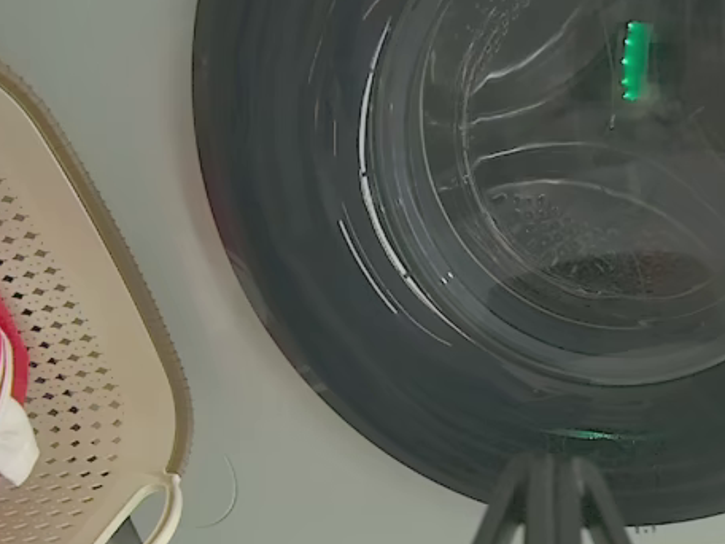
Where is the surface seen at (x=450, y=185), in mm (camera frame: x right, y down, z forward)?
(56, -54, 498)

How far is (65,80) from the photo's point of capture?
523mm

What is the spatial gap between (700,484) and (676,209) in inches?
6.94

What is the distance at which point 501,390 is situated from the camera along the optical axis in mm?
490

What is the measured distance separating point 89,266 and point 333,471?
198mm

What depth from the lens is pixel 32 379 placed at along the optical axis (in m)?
0.54

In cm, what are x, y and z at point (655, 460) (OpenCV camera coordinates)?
(18.1, 11.6, 45.3)

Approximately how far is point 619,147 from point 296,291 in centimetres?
21.8

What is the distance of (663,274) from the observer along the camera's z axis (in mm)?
480

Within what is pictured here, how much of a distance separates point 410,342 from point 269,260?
0.10 meters

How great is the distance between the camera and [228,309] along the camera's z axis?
1.761 feet

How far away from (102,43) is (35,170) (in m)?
0.08

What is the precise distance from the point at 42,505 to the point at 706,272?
41.9 centimetres

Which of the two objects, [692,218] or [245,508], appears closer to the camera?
[692,218]

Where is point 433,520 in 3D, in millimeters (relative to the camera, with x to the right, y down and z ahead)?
(48, 177, 543)

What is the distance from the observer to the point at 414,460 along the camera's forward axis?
496mm

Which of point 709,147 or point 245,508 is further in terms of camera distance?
point 245,508

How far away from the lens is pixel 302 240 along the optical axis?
492 mm

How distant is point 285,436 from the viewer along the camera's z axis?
1.818 ft

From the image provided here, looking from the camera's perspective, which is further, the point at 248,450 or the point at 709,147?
the point at 248,450

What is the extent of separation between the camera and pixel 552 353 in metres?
0.50
